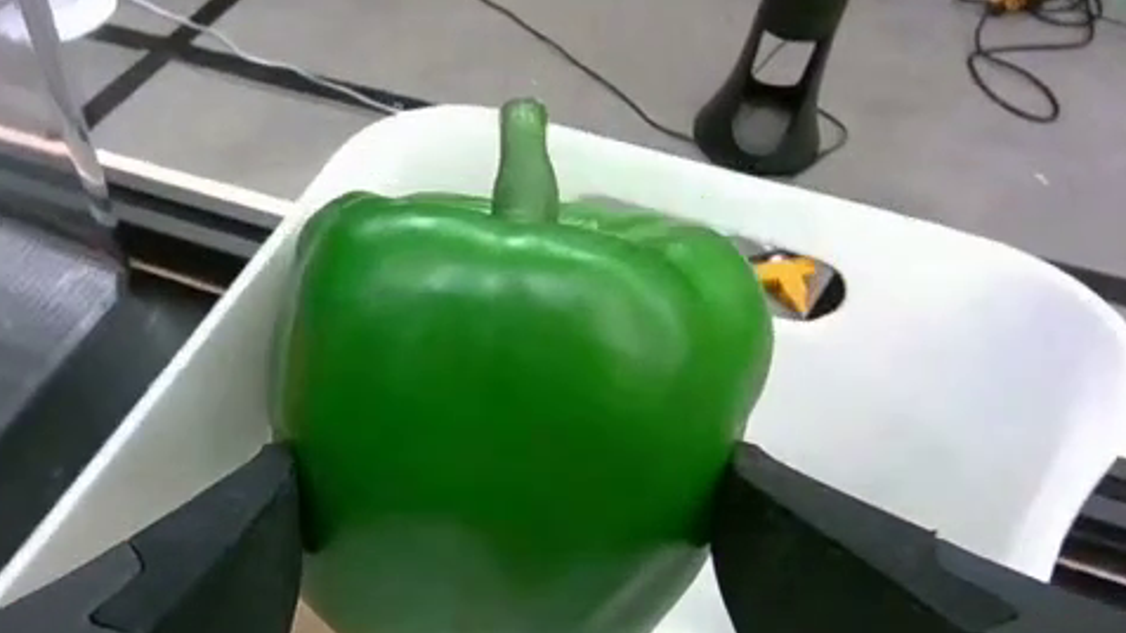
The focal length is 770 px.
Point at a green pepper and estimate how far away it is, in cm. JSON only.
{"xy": [527, 334], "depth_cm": 9.2}
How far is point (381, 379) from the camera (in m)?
0.095
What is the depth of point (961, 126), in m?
1.630
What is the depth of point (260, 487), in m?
0.089
